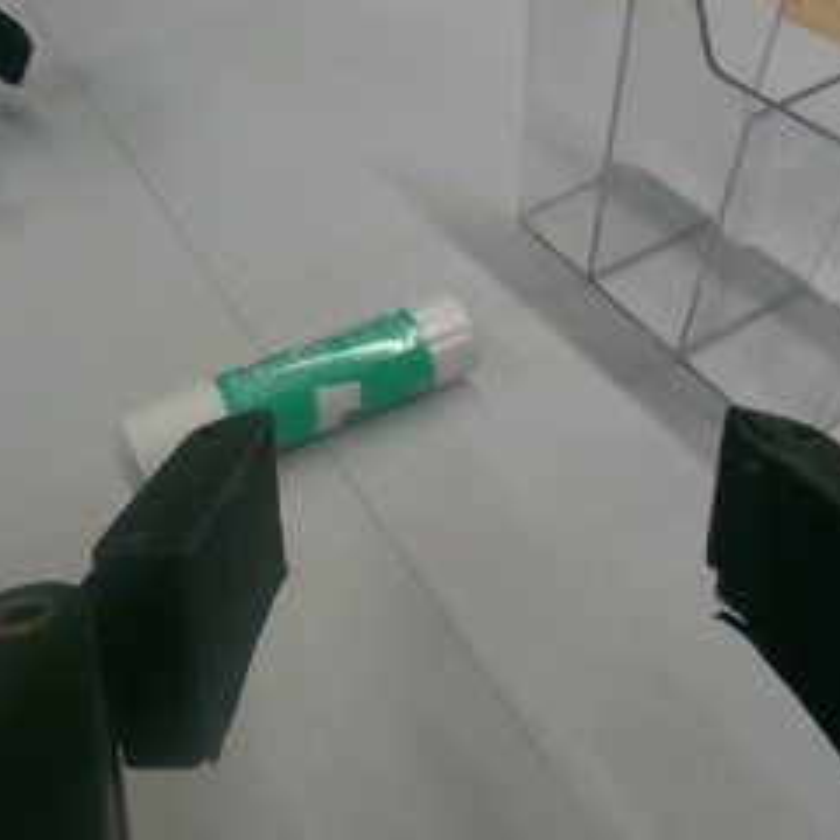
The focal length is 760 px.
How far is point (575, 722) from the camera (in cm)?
16.7
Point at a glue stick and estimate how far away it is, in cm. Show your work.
Pixel: (302, 383)
Endpoints: (287, 352), (317, 435)
Size in pixels = sqrt((317 - 287)^2 + (435 - 352)^2) = 88 px
True size: about 2.3 cm
Depth = focal length * true size / size in pixels = 760 * 2.3 / 88 = 19.9 cm
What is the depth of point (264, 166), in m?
0.304
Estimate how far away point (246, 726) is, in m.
0.170
